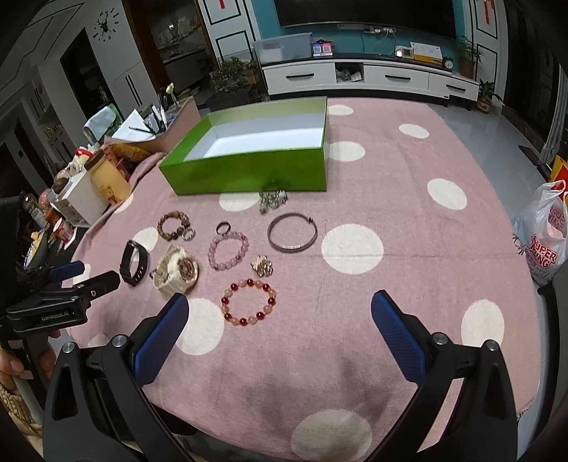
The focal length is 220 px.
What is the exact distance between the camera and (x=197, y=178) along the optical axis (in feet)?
1.09

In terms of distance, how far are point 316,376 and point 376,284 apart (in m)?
0.11

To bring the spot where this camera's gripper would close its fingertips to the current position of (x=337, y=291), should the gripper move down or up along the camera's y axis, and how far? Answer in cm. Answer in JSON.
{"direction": "down", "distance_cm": 2.7}

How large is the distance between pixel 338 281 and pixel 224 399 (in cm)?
17.3

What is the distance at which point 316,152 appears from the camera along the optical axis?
10.09 inches

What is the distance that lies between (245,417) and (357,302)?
163 millimetres

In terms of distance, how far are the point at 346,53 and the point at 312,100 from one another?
1774 millimetres

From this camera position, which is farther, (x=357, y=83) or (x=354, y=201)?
(x=357, y=83)

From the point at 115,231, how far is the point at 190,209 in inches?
7.98

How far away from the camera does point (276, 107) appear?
1.328ft

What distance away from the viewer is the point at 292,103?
39.0 cm

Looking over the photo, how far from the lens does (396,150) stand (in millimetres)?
341

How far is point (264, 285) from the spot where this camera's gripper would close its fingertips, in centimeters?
10.6

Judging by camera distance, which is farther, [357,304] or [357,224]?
[357,224]

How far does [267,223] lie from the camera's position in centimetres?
29.3

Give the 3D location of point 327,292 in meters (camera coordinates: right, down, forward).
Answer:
(0.048, 0.064, 0.218)

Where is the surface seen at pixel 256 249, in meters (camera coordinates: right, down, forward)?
(-0.031, 0.023, 0.271)

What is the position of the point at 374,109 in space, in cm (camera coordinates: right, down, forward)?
(23.5, -30.4, 45.4)

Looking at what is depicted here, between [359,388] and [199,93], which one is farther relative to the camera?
[199,93]

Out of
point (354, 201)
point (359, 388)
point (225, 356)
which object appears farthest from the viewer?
point (354, 201)

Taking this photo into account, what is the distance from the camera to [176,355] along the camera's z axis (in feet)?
0.65

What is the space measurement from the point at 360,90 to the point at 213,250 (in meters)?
1.91

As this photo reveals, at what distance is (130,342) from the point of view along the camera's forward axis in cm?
6.3

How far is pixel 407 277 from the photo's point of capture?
0.21 meters

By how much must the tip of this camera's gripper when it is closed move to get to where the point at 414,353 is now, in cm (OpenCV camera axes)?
(5.0, 1.0, -6.8)

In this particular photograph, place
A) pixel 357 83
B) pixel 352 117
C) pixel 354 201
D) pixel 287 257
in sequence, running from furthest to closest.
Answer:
pixel 357 83, pixel 352 117, pixel 354 201, pixel 287 257

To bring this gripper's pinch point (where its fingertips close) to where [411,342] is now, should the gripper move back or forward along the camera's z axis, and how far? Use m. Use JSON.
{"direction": "back", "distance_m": 0.063}
